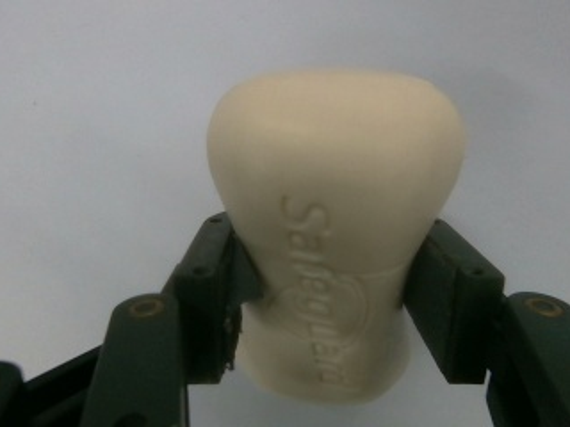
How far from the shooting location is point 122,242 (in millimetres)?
146

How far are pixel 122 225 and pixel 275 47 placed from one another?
8.5cm

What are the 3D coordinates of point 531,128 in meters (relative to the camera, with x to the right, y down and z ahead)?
(0.080, -0.027, 0.124)

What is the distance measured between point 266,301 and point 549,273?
3.92 inches

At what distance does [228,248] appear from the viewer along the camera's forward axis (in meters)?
0.087

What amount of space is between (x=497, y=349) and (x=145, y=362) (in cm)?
6.1

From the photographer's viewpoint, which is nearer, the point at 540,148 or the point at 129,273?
the point at 540,148

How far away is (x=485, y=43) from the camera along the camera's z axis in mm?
123

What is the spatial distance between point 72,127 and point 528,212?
6.45 inches

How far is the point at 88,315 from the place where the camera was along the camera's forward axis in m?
0.151

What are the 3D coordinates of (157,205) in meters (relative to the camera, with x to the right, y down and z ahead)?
(-0.047, -0.003, 0.143)

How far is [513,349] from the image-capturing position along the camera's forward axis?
64 mm

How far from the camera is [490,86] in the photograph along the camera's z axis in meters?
0.125

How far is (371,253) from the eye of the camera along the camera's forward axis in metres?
0.080

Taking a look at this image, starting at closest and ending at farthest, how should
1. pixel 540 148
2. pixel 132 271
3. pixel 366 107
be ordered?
pixel 366 107 → pixel 540 148 → pixel 132 271

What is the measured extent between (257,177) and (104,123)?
9.3cm

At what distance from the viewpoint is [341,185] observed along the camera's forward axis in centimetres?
7.4

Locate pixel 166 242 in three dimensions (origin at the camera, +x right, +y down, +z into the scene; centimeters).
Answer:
(-4.4, 1.1, 14.4)

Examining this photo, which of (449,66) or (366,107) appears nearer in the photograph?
(366,107)

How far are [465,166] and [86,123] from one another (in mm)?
136

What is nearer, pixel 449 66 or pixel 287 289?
pixel 287 289

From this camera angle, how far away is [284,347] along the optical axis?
0.311ft

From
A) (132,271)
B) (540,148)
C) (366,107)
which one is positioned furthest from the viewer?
(132,271)
